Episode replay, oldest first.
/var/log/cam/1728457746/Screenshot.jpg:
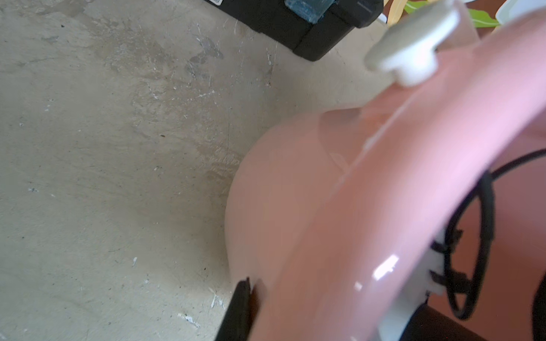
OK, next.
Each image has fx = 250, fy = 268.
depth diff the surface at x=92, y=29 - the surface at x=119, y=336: 4.0 centimeters.
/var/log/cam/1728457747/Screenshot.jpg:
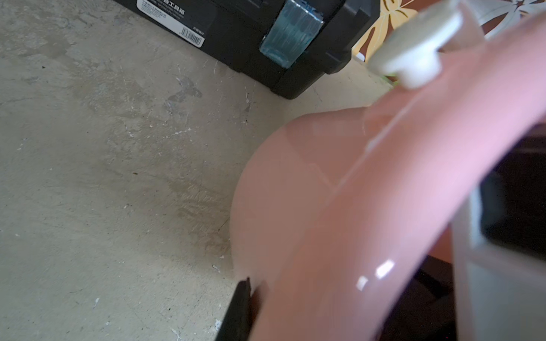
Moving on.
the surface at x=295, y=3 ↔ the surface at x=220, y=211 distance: 22.6 centimeters.
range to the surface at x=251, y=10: 26.0 centimeters.
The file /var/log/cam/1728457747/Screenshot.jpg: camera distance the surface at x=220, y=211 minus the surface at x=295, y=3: 4.7 centimeters.
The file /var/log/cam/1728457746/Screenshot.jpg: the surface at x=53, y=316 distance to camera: 18.8 centimeters.
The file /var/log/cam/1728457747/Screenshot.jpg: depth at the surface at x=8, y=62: 23.1 centimeters.
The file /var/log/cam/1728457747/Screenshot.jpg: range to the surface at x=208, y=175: 29.9 centimeters.
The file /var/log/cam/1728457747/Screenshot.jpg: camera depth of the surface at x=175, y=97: 30.6 centimeters.
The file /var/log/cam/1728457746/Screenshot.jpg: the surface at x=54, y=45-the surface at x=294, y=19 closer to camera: The surface at x=54, y=45.
